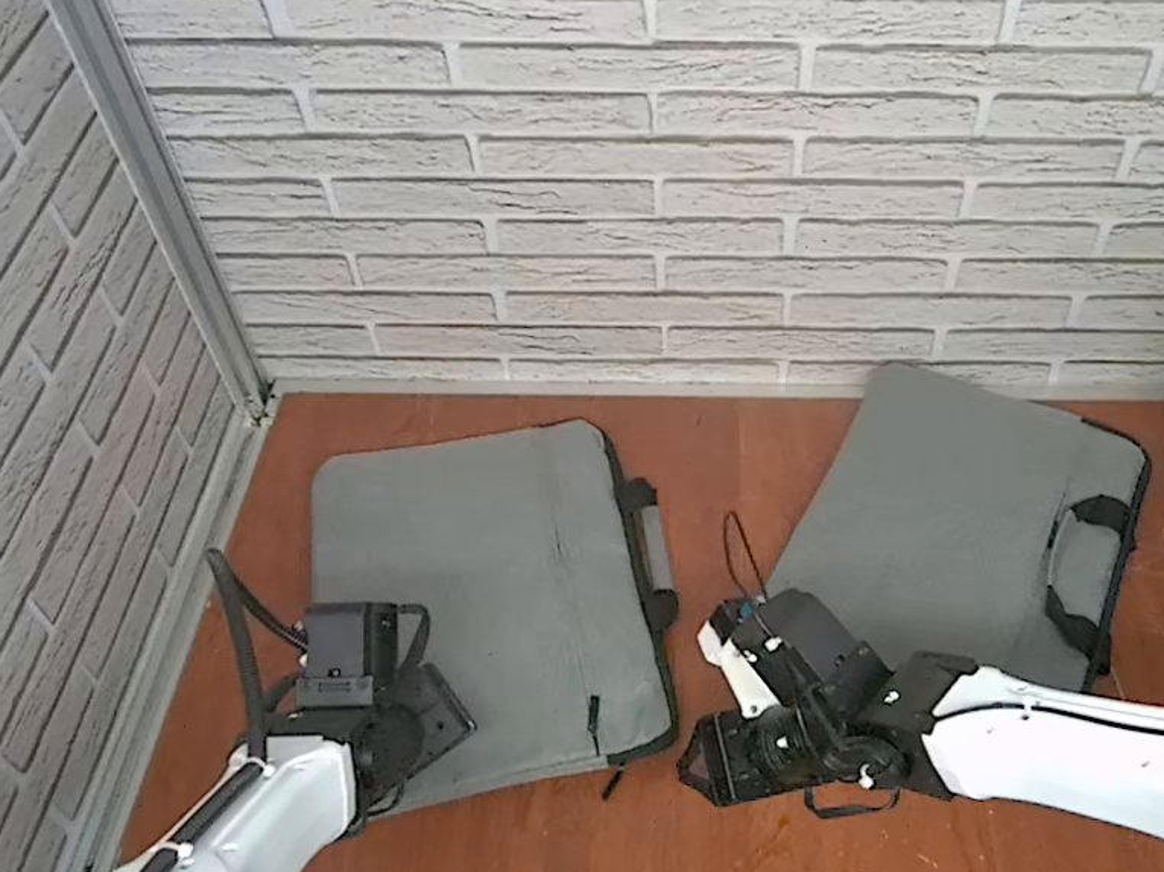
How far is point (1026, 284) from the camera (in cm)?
117.3
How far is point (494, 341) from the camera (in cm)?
122.2
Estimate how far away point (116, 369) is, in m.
0.999
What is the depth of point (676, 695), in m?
0.977
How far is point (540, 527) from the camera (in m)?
1.067
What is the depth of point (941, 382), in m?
1.248
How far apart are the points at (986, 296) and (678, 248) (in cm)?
33.5
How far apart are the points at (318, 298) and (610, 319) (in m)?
0.311
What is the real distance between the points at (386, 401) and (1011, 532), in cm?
69.9
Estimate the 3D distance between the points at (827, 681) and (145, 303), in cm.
77.2
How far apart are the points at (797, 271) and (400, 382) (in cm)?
47.4
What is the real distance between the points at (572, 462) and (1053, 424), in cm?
51.3
